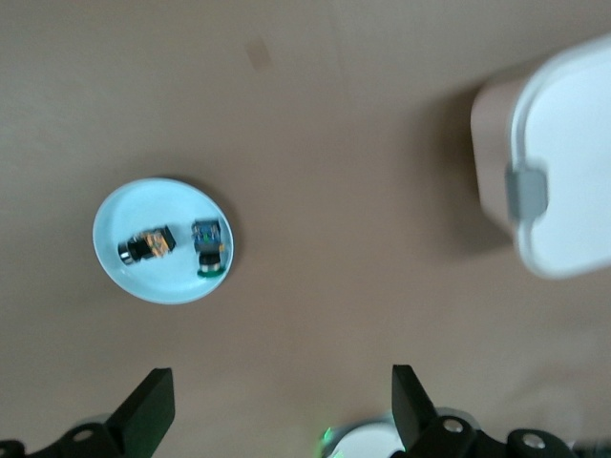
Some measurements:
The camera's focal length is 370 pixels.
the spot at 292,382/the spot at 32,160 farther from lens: The spot at 292,382.
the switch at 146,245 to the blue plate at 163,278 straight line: 7cm.
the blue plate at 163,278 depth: 54cm.
